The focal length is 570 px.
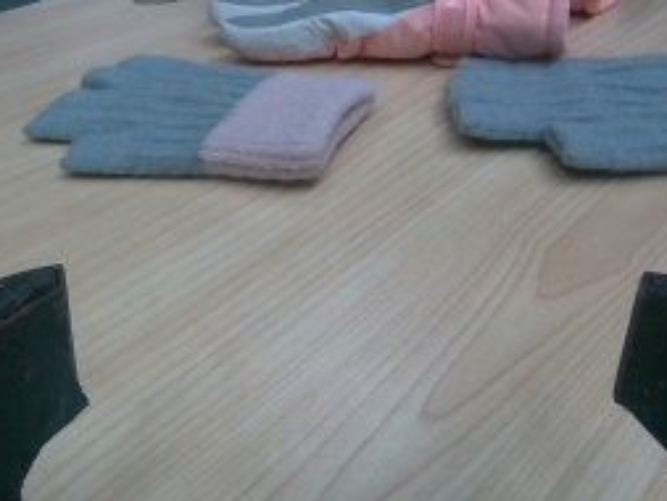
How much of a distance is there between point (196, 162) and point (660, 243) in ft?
0.57

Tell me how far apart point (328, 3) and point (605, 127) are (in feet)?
0.53

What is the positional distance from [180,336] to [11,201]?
0.12 metres

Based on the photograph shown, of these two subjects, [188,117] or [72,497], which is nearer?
[72,497]

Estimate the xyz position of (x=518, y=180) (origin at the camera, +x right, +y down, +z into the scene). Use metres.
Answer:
(0.072, -0.027, 0.230)

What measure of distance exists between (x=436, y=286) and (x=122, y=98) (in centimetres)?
19.1

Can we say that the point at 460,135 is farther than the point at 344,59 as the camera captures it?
No

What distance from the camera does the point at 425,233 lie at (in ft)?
0.68

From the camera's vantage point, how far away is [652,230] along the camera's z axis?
203 mm

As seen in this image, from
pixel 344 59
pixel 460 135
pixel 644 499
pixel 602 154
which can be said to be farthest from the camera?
pixel 344 59

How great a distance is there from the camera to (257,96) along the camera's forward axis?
26.7 cm

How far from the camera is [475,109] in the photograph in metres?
0.25

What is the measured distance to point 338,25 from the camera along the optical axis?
12.11 inches

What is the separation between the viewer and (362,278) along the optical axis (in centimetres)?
18.9

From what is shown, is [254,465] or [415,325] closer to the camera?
[254,465]

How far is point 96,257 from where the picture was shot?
201 mm

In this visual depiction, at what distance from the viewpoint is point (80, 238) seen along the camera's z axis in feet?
0.69

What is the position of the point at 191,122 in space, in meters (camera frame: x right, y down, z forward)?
(-0.065, -0.058, 0.257)

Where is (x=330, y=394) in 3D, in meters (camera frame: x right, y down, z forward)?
(-0.001, 0.039, 0.153)

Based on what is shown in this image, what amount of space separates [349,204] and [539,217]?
69 millimetres

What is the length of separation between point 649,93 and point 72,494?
0.27 metres

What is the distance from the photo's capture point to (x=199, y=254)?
0.20 meters

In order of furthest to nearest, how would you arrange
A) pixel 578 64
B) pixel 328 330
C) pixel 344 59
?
pixel 344 59 > pixel 578 64 > pixel 328 330
